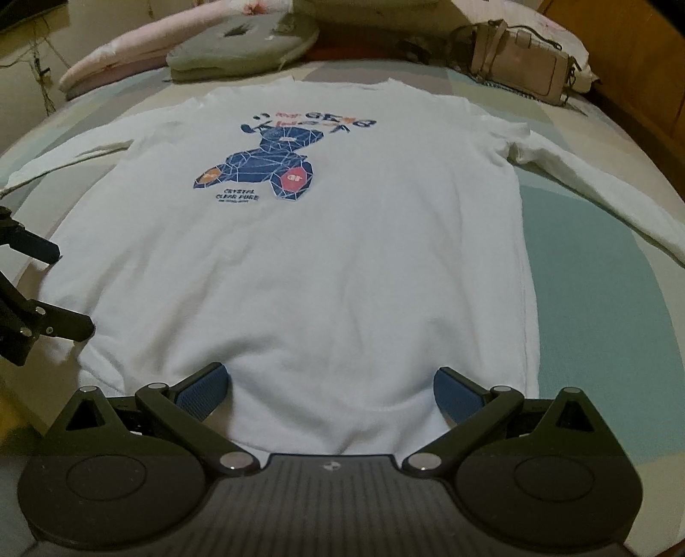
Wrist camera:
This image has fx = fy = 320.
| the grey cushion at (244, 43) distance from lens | 46.2 centimetres. |
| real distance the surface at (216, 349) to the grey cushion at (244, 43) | 61.1 centimetres. |
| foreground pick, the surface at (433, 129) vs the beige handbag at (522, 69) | The surface at (433, 129). |
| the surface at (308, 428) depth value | 12.6 centimetres. |
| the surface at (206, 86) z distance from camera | 47.5 centimetres. |
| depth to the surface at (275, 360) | 14.7 centimetres. |
